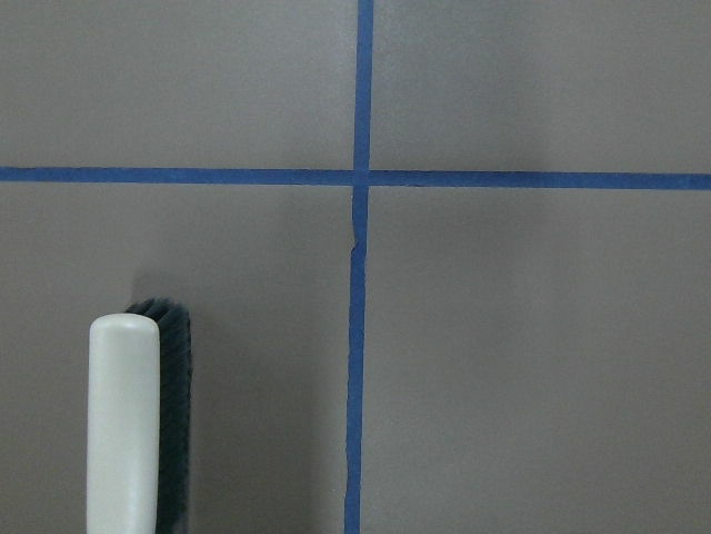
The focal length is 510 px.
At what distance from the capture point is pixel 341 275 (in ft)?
1.09

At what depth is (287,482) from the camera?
33.5 cm

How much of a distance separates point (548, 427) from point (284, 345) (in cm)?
17.6

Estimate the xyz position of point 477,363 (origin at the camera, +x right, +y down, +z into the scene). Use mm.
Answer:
(77, 63, 328)

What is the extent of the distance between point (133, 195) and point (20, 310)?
11.1 centimetres

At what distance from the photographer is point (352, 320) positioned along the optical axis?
333 millimetres

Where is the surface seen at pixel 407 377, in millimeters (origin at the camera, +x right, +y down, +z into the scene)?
(32, 72, 331)

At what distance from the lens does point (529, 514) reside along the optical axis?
32.6 cm

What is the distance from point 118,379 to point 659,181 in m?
0.34

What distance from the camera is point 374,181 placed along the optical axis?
0.33 m

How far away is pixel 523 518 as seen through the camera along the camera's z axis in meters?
0.33

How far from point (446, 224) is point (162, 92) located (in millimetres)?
206

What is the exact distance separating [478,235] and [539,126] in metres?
0.08

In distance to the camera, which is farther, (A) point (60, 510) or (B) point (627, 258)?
(A) point (60, 510)

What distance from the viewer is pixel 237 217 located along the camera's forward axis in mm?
337

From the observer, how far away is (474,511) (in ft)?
1.08

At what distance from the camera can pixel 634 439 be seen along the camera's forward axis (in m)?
0.32

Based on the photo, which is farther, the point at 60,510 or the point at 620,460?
the point at 60,510

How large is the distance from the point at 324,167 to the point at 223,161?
6.7cm

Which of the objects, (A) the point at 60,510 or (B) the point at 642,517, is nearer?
(B) the point at 642,517

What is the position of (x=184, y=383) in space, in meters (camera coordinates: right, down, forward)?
(-0.111, 0.076, 0.333)
